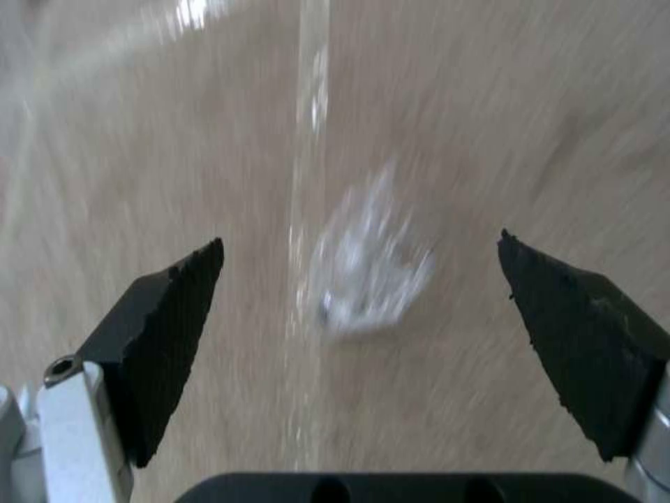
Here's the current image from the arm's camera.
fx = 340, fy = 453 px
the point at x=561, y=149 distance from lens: 11.6 inches
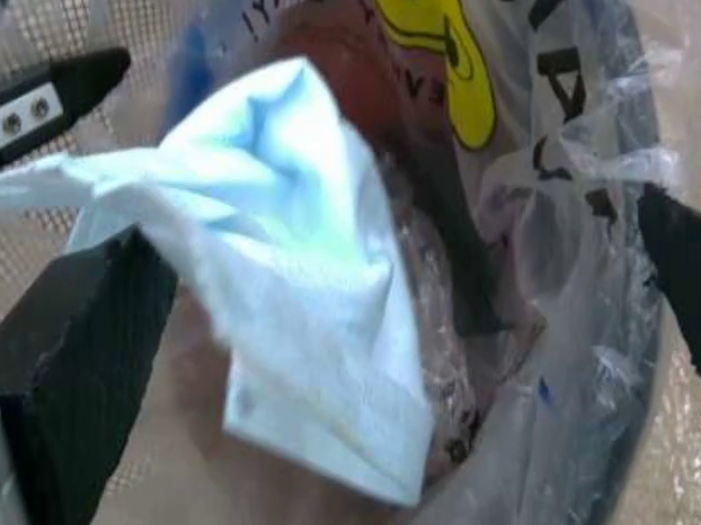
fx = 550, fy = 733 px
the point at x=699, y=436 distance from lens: 14.6 inches
